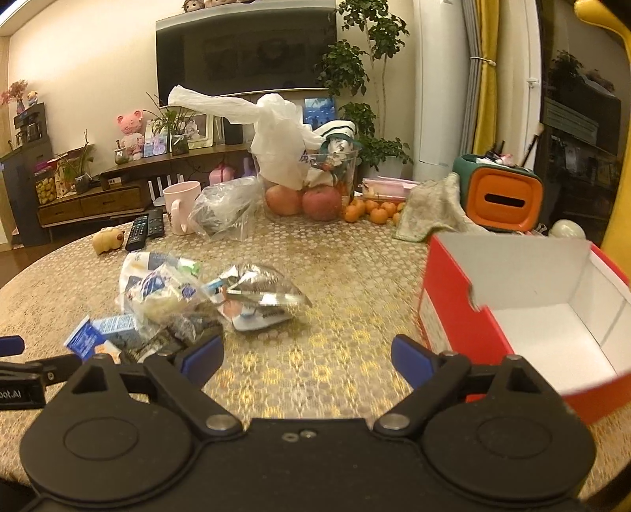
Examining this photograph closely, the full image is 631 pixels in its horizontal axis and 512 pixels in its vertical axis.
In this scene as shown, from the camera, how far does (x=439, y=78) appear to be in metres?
1.271

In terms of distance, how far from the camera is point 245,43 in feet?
4.658

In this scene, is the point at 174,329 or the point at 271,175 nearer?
the point at 174,329

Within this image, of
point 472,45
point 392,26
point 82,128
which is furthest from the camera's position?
point 82,128

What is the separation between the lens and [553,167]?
1.325 meters

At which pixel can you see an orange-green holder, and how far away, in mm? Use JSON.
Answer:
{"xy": [499, 194], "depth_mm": 492}

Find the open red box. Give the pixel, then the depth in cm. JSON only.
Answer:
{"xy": [524, 315], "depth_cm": 32.1}

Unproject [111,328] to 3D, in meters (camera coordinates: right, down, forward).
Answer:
(-0.234, 0.069, 0.282)

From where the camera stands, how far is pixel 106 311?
0.356m

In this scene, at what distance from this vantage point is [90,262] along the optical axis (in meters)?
0.486

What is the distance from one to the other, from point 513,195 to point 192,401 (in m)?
0.640

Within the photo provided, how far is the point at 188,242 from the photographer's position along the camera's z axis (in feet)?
1.762

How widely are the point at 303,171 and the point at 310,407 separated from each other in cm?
43.3

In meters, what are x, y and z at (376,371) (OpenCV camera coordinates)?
(0.065, 0.102, 0.274)

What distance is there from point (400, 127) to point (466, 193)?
1417 millimetres

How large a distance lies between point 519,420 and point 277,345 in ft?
0.925

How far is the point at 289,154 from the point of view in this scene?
0.500 meters

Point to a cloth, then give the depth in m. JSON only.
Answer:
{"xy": [434, 205], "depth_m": 0.562}

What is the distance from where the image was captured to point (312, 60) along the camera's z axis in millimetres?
1497

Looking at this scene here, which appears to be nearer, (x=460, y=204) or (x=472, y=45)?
(x=460, y=204)
